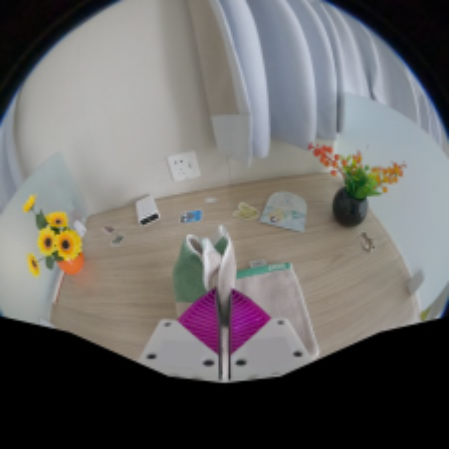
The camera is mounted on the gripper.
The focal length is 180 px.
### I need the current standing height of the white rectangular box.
2.8 cm

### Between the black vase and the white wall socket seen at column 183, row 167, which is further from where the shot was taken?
The white wall socket

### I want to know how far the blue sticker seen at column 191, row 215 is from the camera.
48.0 cm

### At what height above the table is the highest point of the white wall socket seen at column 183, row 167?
13.0 cm

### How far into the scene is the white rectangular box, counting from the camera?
47.8 cm

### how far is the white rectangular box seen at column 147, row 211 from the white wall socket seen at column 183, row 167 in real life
17.0 cm

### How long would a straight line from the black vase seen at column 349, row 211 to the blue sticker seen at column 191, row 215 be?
41.3 cm

